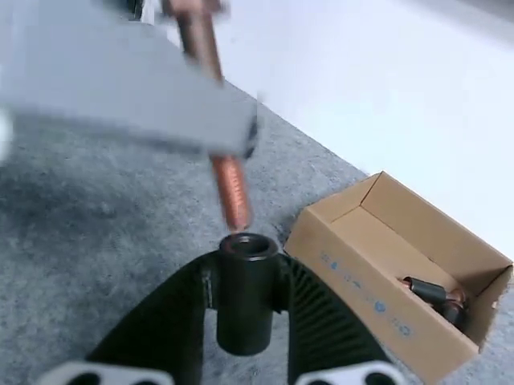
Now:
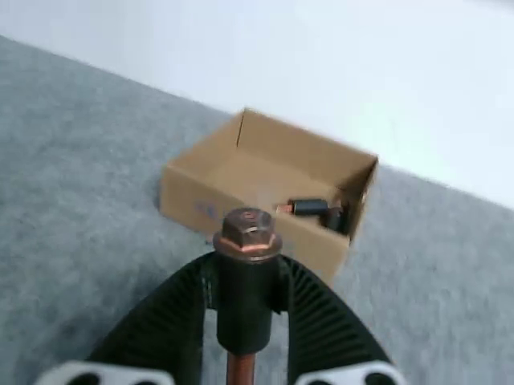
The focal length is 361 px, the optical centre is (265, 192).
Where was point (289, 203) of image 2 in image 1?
[406, 279]
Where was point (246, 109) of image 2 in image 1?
[382, 173]
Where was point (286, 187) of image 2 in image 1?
[402, 261]
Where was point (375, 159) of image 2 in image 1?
[508, 265]
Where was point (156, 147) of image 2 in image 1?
[286, 183]
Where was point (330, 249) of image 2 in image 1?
[453, 348]
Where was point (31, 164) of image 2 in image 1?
[186, 170]
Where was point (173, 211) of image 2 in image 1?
[296, 250]
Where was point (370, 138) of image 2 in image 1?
[500, 237]
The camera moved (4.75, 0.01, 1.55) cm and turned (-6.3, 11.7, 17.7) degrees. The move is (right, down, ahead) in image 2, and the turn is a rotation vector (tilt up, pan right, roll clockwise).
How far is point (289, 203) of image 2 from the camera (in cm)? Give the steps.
Match in image 1: (406, 279)
Lens distortion: small
Corrected for the turn = (406, 279) rotated by (6.3, -11.7, -17.7) degrees = (338, 202)
Disparity in x = 338 - 289 = 49 px
Pixels from centre = 338 - 265 = 73 px
Depth = (focal length × move right - pixels from centre × move ahead) / disparity = (361 × 4.75 - 73 × 1.55) / 49 = (1714.75 - 113.15) / 49 = 1601.6 / 49 = 32.7 cm
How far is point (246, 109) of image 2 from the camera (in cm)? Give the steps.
Match in image 1: (382, 173)
Lens distortion: small
Corrected for the turn = (382, 173) rotated by (6.3, -11.7, -17.7) degrees = (290, 112)
Disparity in x = 290 - 246 = 44 px
Pixels from centre = 290 - 265 = 25 px
Depth = (focal length × move right - pixels from centre × move ahead) / disparity = (361 × 4.75 - 25 × 1.55) / 44 = (1714.75 - 38.75) / 44 = 1676 / 44 = 38.1 cm
